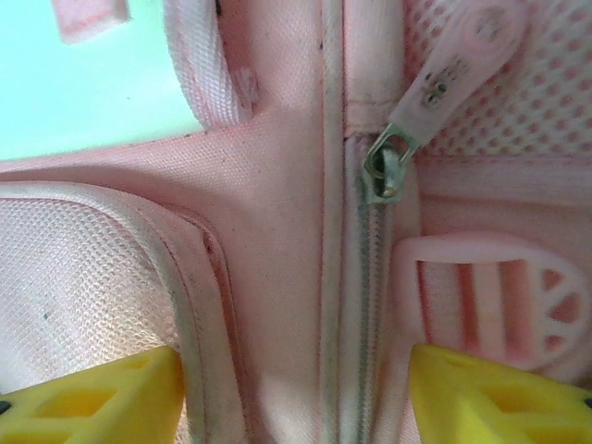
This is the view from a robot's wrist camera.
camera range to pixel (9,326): 10.5 centimeters
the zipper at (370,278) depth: 8.4 centimeters
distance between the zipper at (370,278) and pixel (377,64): 4.7 centimeters
